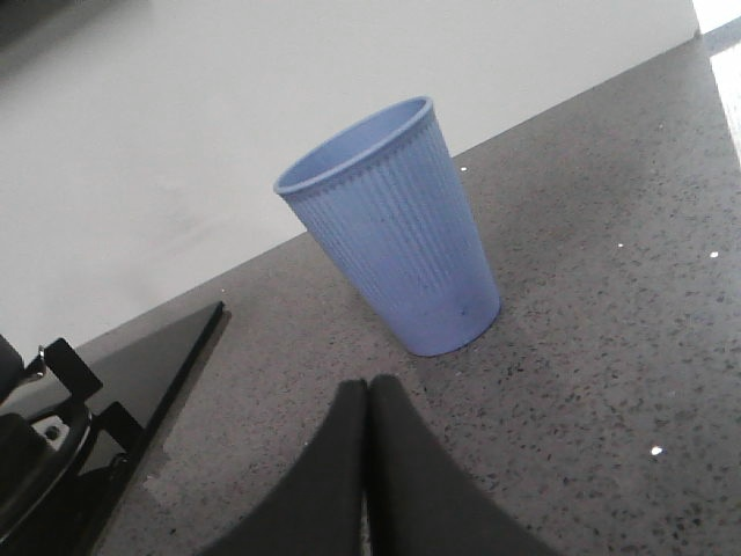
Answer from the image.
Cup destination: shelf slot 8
Measure the width of the pale blue ribbed cup at [394, 226] from the image. Round it.
Answer:
I'd estimate 6cm.
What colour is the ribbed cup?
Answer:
The ribbed cup is pale blue.
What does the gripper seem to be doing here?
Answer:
It seems to be approaching a cup that stands on a speckled counter, perhaps to pick it up.
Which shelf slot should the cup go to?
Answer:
Shelf slot 8
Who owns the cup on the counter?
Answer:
I can't tell from the photo who owns the cup.
